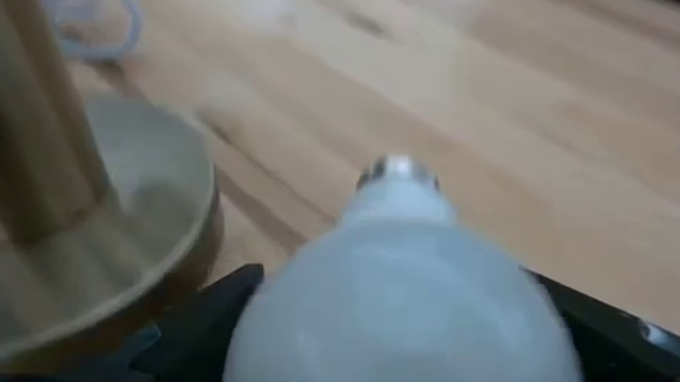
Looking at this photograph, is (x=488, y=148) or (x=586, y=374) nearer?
(x=586, y=374)

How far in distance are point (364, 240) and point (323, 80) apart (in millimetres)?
142

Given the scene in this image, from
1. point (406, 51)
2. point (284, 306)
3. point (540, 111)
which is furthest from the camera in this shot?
point (406, 51)

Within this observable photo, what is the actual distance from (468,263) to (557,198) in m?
0.103

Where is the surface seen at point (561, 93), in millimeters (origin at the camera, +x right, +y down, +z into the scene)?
(105, -46, 211)

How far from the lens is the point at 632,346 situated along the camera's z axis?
6.5 centimetres

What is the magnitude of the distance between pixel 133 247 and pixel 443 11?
23.1 cm

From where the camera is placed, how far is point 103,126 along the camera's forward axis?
0.144 meters

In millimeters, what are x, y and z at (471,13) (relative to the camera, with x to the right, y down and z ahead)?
(80, -108, 275)

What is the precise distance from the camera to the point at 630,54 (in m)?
0.249

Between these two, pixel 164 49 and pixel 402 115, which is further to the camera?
pixel 164 49

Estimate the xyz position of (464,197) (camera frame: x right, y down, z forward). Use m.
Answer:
(0.044, 0.002, 0.156)

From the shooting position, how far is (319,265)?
7.5cm

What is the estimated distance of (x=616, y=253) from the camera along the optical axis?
14.1cm

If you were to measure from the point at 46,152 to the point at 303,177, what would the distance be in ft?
0.257

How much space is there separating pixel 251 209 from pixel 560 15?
0.804ft

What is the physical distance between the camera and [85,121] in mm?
111

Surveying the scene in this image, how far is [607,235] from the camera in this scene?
14.7 cm

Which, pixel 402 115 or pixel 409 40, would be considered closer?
pixel 402 115

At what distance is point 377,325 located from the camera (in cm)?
6.5

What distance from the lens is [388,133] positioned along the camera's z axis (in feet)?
0.590

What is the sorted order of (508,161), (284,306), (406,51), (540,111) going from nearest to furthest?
(284,306) → (508,161) → (540,111) → (406,51)

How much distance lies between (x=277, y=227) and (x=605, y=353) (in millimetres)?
96
